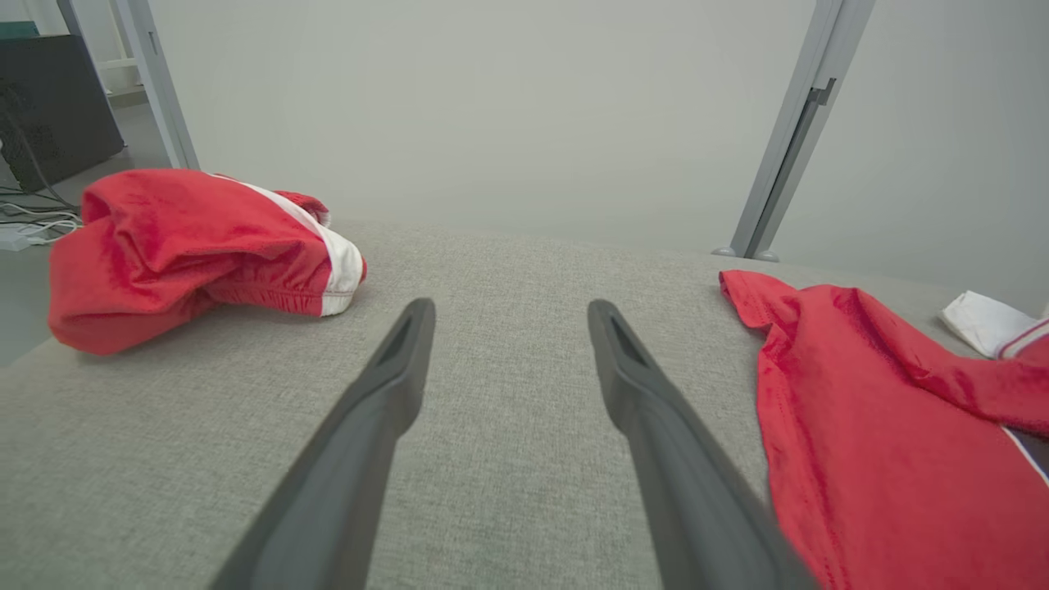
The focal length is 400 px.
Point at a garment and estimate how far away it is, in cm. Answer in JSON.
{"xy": [194, 240], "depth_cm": 20.0}
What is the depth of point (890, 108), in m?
0.507
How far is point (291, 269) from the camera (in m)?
0.225
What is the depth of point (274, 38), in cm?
58.3
